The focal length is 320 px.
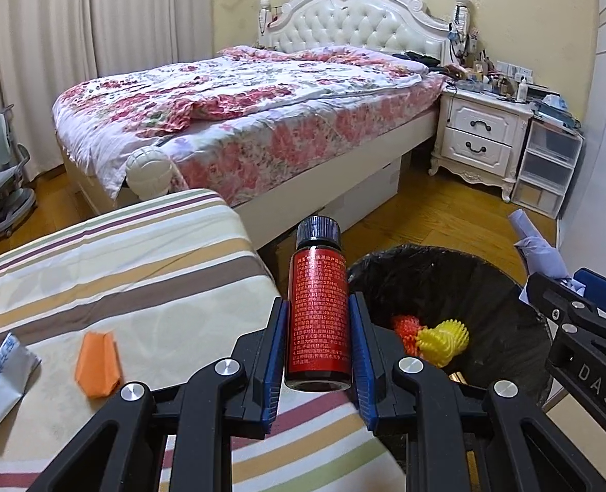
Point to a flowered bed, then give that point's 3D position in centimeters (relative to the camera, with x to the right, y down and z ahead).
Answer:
(236, 109), at (-16.9, -34.0, 72.9)

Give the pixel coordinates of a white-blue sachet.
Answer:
(5,377)

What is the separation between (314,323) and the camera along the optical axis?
0.338ft

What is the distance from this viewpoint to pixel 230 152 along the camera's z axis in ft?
2.23

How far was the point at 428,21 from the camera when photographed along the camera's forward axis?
1.55 m

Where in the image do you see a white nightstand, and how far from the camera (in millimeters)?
[483, 135], 1427 millimeters

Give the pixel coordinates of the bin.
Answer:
[493,289]

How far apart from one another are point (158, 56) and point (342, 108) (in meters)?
2.40

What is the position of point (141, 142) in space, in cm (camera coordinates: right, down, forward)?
(-34.0, -21.1, 57.4)

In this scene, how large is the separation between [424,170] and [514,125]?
653mm

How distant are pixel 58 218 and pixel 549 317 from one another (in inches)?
87.24

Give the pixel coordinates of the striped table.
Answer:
[107,285]

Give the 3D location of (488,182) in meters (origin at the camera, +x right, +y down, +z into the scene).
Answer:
(1.054, -0.350, 1.544)

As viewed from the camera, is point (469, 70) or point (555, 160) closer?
point (555, 160)

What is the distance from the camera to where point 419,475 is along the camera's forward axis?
1.83 inches

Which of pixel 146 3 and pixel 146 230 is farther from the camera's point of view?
pixel 146 3

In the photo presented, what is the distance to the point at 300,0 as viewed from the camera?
80.17 inches

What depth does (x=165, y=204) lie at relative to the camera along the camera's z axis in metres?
0.37

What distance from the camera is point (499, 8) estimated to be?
4.104 ft

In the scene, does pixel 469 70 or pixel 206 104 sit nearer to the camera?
pixel 206 104

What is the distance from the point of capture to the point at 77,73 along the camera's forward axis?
1808 millimetres

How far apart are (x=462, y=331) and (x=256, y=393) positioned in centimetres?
35.3

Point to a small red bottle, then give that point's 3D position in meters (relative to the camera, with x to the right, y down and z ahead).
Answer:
[317,321], at (0.005, 0.025, 0.103)
